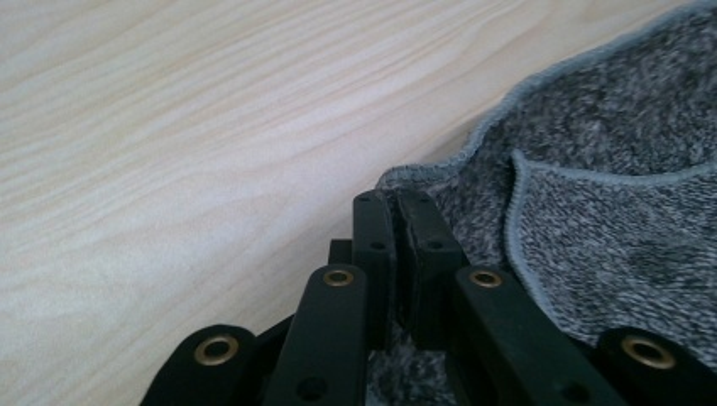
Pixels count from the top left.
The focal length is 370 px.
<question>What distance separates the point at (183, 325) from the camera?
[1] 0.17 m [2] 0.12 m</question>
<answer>[2] 0.12 m</answer>
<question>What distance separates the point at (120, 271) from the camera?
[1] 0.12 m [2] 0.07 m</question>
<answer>[1] 0.12 m</answer>
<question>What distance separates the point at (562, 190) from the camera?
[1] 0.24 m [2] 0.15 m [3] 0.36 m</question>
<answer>[2] 0.15 m</answer>
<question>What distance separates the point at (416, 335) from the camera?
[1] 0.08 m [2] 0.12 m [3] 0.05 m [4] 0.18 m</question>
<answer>[1] 0.08 m</answer>
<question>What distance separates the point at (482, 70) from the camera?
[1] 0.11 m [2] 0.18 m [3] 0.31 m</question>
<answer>[2] 0.18 m</answer>
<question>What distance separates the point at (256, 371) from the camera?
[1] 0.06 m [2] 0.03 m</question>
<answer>[1] 0.06 m</answer>
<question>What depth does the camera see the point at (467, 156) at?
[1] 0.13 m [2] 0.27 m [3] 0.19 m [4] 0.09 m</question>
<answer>[1] 0.13 m</answer>
